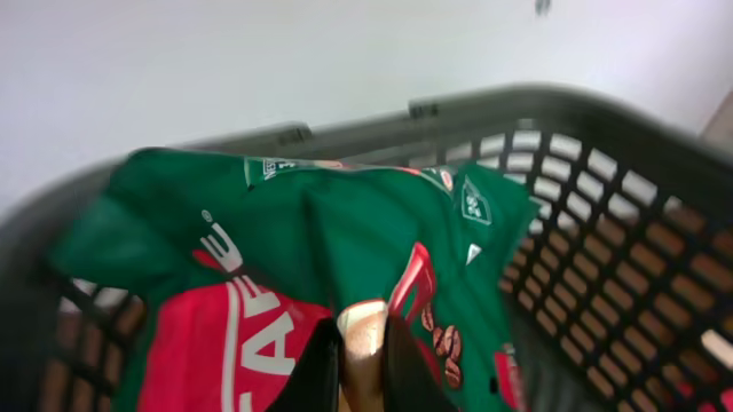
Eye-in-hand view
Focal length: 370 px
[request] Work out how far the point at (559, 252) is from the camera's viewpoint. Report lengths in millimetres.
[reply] 374 mm
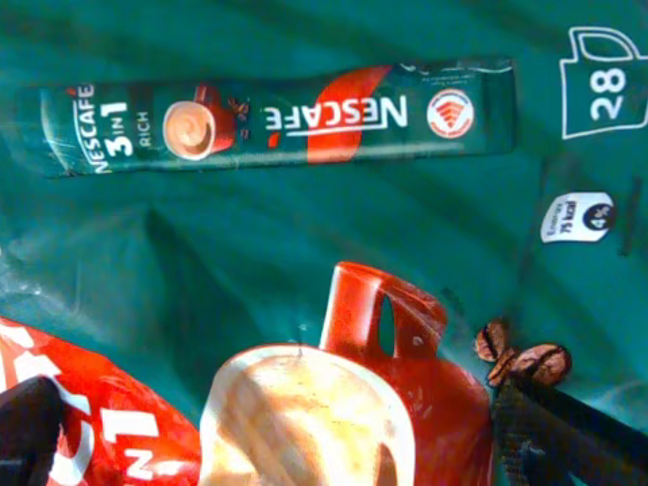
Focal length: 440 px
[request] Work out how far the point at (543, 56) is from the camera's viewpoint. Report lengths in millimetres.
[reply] 76 mm
